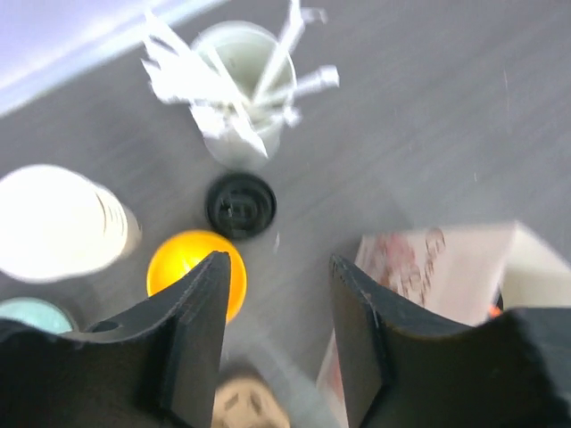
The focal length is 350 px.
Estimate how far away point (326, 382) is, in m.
0.446
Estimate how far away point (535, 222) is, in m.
0.522
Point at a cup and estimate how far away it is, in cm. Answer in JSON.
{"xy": [244, 45], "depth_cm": 35.9}
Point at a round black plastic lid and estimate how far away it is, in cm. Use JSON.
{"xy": [241, 201], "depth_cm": 42.2}
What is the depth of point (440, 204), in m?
0.505
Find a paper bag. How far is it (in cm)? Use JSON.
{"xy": [452, 271], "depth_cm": 26.1}
